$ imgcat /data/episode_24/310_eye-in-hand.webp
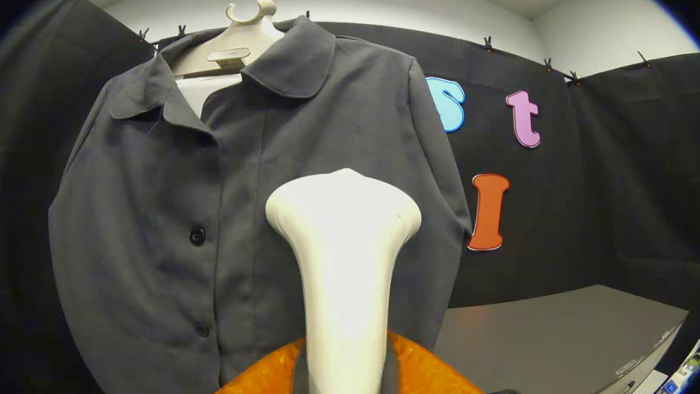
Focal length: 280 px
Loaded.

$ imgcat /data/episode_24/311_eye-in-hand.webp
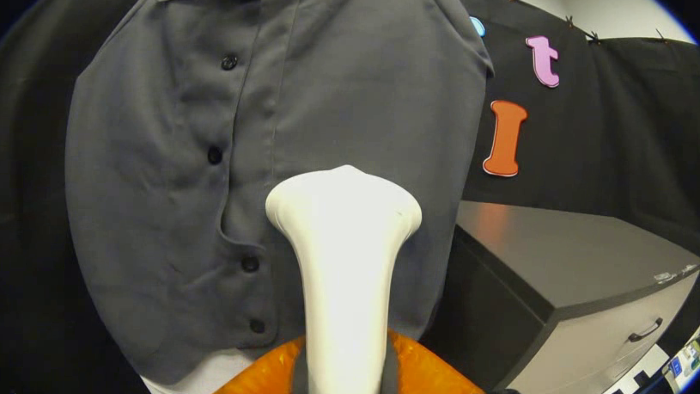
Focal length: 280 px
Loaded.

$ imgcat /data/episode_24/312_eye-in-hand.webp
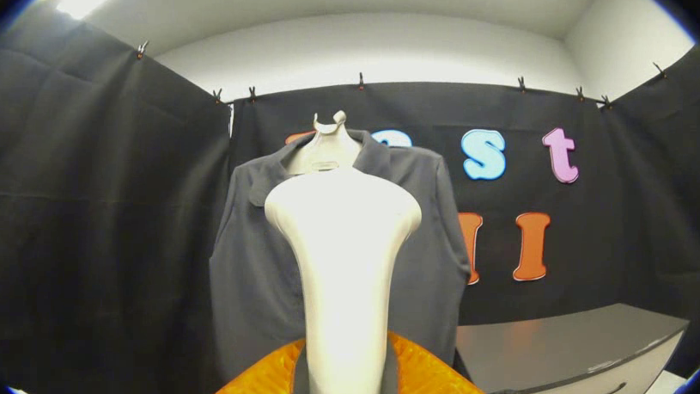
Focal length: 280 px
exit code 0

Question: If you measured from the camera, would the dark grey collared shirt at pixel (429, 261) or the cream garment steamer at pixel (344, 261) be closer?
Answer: It's the cream garment steamer.

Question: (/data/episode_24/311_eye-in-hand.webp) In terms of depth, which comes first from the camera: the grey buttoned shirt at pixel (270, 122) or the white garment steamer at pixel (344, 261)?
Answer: Should be the white garment steamer.

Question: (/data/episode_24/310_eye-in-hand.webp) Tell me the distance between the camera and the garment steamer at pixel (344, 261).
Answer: It's about 12.1 cm away.

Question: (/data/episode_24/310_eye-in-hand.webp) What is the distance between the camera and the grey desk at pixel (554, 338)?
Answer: 27.7 cm from the camera.

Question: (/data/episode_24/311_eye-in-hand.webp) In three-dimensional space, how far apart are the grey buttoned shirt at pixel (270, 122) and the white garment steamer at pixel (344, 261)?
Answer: It's about 16.8 cm.

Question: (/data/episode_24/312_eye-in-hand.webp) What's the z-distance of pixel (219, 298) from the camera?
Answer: 42.8 cm or so.

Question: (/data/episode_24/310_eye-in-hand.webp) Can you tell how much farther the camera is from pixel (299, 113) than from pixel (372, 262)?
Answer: Looks like 12.1 cm.

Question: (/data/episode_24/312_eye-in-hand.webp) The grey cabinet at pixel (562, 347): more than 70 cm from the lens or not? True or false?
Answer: false

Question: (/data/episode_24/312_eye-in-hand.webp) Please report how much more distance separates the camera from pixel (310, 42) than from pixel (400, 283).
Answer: Approximately 178.2 cm.

